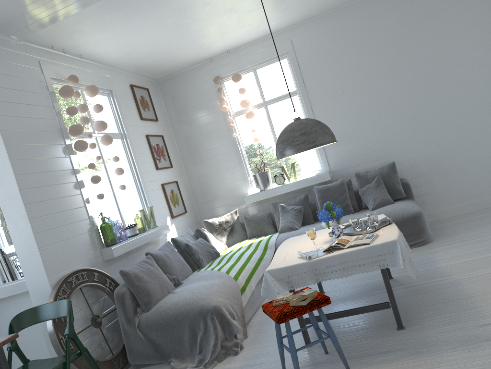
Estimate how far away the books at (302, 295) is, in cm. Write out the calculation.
Opposite edges: (287, 300), (316, 290)
Actual size ≈ 21.8 cm
Size in the image = √((316 − 287)² + (300 − 290)²) = 31 px
Focal length ≈ 430 px
Depth = focal length × actual size ÷ size in the image = 430 × 21.8 ÷ 31 = 302.4 cm
